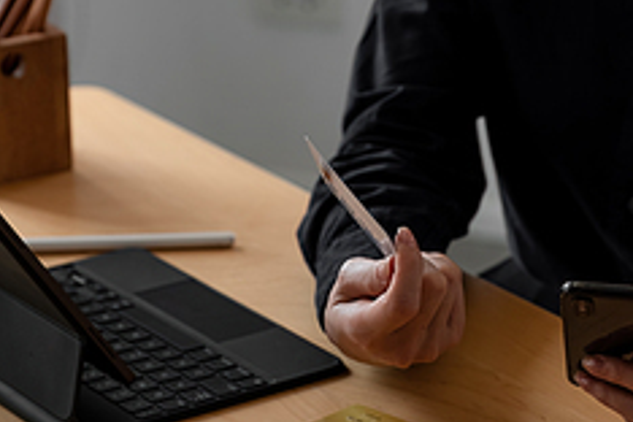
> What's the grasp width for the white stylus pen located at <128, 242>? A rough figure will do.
~1 centimetre
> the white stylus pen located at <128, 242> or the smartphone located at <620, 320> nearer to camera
the smartphone
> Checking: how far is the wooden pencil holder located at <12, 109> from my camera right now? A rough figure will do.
~154 centimetres
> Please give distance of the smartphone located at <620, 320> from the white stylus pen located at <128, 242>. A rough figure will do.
~43 centimetres
